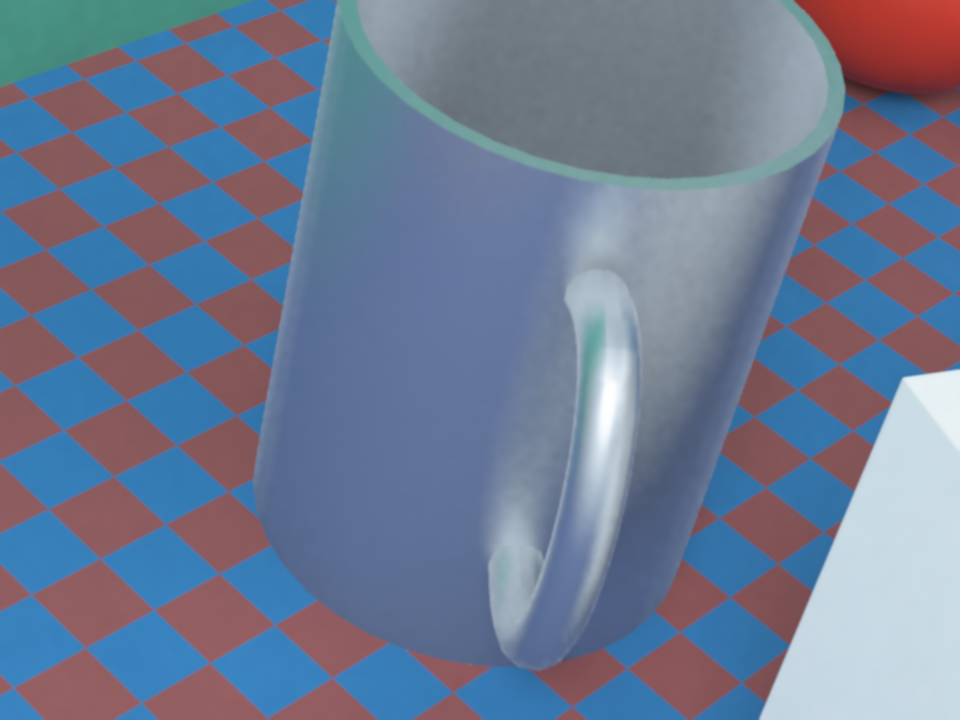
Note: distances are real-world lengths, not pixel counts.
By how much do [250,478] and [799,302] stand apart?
0.490 feet

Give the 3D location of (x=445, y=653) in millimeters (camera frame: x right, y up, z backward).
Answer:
(-6, -55, -413)

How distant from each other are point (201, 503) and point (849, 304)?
173 millimetres

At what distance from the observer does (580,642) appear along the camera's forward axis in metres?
0.418

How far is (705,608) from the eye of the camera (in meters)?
0.438

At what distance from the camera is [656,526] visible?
0.406 m

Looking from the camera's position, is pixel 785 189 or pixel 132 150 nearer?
pixel 785 189

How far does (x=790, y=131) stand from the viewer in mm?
398

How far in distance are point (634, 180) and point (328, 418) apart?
81 mm

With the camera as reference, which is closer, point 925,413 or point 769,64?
point 925,413

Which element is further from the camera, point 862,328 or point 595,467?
point 862,328

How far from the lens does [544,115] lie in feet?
1.431

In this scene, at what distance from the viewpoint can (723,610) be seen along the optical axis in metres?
0.438

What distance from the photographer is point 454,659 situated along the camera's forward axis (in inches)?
16.28

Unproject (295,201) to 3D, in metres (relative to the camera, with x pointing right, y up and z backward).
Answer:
(-0.043, 0.037, -0.512)

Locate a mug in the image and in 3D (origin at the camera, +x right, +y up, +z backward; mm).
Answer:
(501, 293), at (3, 11, -359)

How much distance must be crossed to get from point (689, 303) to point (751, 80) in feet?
0.206

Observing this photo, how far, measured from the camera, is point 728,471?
470mm
